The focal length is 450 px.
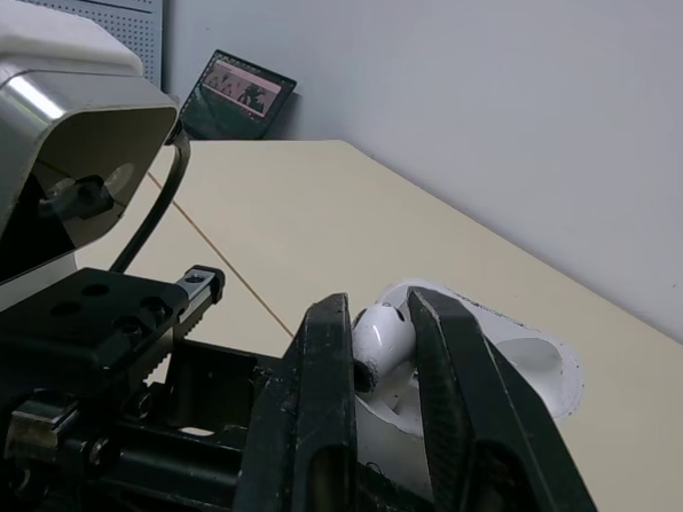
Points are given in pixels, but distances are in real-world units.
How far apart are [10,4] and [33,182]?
0.03 m

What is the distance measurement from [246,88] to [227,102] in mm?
63

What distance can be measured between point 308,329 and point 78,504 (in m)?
0.07

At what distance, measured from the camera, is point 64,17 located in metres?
0.09

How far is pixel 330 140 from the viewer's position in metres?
0.85

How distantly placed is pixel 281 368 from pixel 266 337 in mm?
299

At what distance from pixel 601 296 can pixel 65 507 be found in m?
0.66

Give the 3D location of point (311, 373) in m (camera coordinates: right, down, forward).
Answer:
(-0.005, 0.018, 0.068)

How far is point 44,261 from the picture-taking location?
0.10 metres

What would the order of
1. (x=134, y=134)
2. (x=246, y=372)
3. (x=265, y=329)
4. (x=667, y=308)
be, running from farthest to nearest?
1. (x=667, y=308)
2. (x=265, y=329)
3. (x=246, y=372)
4. (x=134, y=134)

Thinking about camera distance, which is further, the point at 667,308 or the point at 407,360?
the point at 667,308

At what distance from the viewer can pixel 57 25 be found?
8.6 centimetres

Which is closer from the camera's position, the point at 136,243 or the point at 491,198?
the point at 136,243

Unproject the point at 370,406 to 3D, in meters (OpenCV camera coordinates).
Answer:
(0.006, 0.030, 0.089)

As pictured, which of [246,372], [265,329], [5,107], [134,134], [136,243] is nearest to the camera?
[5,107]

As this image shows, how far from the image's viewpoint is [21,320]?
0.10 meters

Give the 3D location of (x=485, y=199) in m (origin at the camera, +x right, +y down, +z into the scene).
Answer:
(0.223, -0.088, 0.693)

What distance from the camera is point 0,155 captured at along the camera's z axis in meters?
0.07

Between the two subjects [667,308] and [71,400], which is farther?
[667,308]

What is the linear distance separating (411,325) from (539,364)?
30mm

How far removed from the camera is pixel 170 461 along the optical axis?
0.318ft

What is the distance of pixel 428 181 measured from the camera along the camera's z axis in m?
0.76

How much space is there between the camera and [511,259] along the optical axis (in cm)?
63.6
